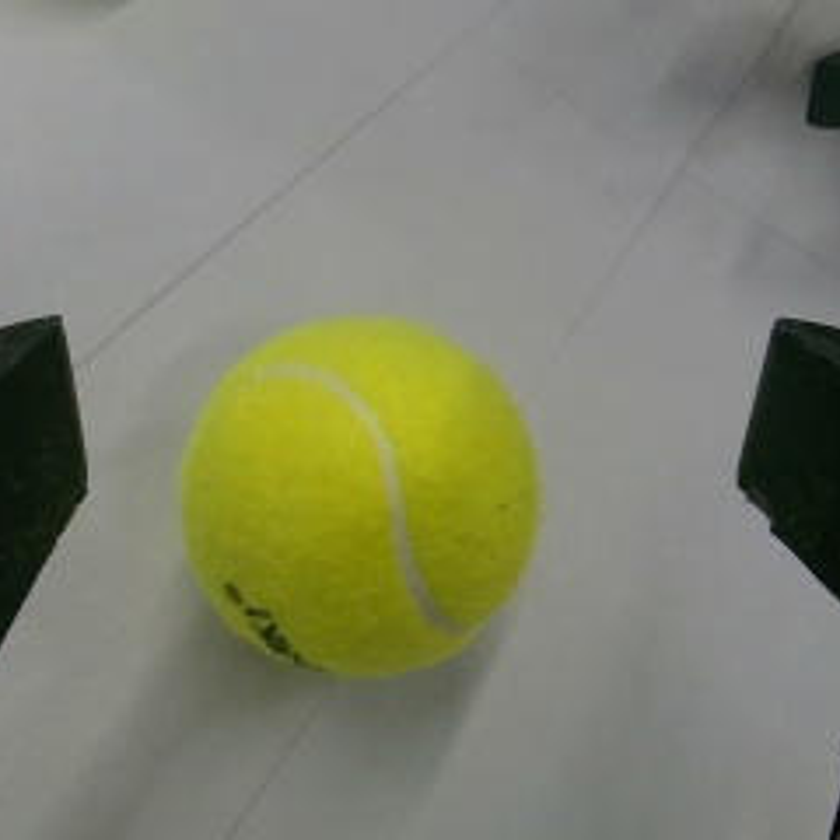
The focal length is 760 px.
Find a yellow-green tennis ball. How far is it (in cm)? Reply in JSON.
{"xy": [362, 477], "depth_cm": 11.4}
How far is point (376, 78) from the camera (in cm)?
25.5
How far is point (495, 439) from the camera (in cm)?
12.4
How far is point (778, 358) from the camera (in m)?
0.089
